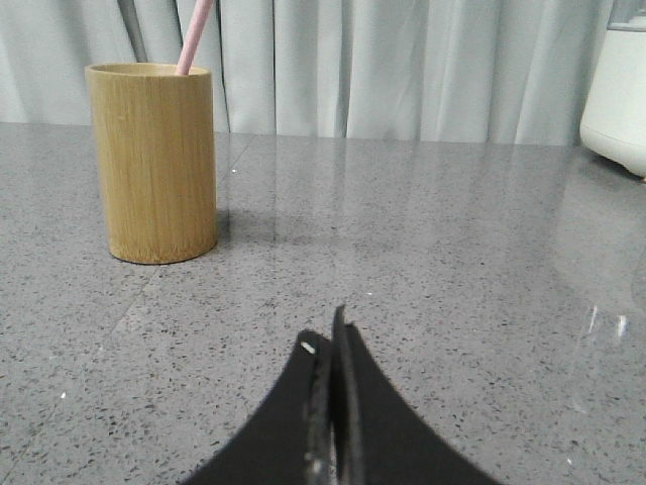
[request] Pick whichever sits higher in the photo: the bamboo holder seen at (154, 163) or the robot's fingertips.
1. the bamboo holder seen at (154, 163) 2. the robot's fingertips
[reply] 1
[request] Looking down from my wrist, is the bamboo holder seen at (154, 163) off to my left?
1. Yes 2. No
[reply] 1
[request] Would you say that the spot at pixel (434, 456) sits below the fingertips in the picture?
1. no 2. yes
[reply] 2
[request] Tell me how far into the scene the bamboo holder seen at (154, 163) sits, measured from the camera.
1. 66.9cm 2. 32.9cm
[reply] 2
